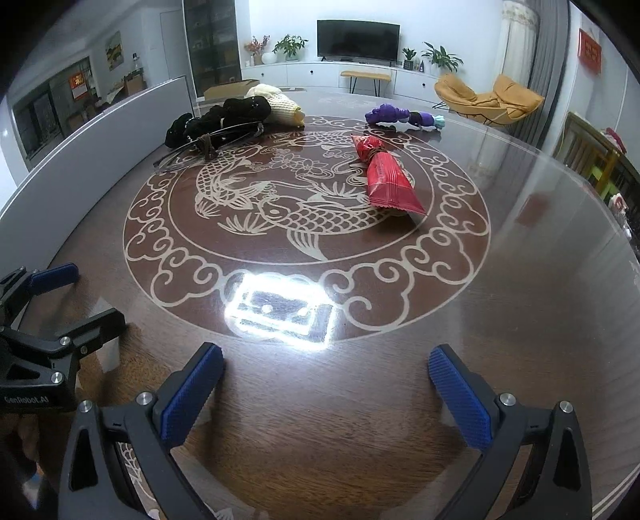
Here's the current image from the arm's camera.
Tell me the distance from the viewpoint to pixel (436,221). 17.6 centimeters
Taking depth into account, what's the distance between pixel (469,421) and pixel (436,221)? 14.9 centimeters
Going by depth from the camera, is pixel (128,282) the nearer one relative to pixel (283,439)? no
